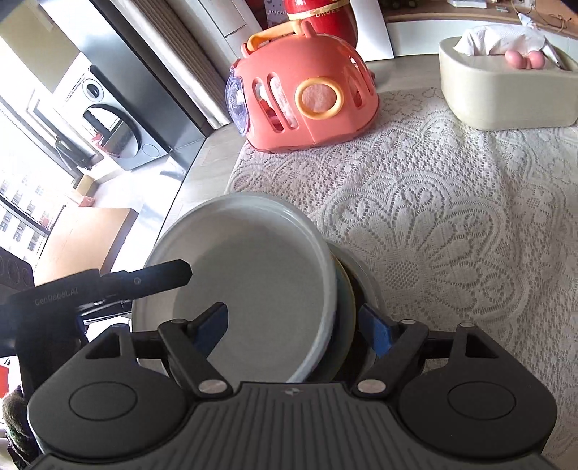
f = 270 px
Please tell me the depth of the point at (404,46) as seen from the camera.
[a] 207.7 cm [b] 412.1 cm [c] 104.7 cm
c
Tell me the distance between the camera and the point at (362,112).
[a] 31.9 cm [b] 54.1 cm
a
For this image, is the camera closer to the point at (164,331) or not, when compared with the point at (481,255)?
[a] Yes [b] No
a
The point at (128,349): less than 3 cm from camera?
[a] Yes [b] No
b
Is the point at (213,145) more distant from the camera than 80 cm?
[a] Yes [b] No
a
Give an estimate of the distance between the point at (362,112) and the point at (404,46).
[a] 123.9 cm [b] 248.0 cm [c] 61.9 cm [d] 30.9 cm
a
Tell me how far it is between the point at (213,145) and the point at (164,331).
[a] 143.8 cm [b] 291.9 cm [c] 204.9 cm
a
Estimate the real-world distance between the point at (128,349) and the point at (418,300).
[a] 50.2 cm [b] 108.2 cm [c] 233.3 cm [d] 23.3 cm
d
